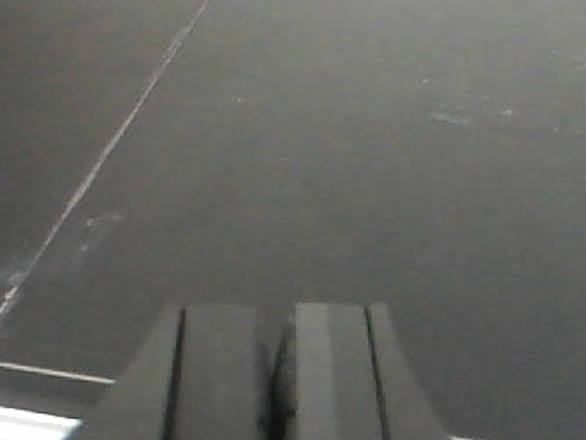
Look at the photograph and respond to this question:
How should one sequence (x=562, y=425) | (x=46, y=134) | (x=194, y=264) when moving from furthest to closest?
(x=46, y=134) > (x=194, y=264) > (x=562, y=425)

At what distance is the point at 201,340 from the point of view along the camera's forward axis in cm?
10.6

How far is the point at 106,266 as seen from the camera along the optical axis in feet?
1.11

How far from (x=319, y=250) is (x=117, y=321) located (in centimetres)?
8.0

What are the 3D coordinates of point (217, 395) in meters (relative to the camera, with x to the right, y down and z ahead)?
(-0.008, 0.019, 0.097)

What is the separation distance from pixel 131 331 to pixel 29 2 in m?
0.28

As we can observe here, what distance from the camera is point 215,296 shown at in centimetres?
32.2

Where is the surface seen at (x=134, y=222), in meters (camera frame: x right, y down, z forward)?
(-0.065, 0.001, 0.356)

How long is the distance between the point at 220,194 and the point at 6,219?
0.09m

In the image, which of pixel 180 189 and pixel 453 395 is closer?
pixel 453 395

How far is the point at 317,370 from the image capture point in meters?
0.10

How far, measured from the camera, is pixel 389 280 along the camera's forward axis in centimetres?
32.1

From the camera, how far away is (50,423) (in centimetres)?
32.9

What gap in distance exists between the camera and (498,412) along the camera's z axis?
0.914ft

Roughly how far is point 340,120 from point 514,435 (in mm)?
175

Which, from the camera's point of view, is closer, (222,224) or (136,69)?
(222,224)

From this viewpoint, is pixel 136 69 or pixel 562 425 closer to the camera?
pixel 562 425

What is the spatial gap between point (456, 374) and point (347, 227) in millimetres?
78

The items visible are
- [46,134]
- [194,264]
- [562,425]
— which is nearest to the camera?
[562,425]

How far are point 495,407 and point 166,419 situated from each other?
0.21 m

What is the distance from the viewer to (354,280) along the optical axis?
32.2cm

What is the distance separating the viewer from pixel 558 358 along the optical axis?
29.1 cm

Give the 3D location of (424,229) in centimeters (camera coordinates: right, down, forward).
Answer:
(5.1, 0.4, 34.0)
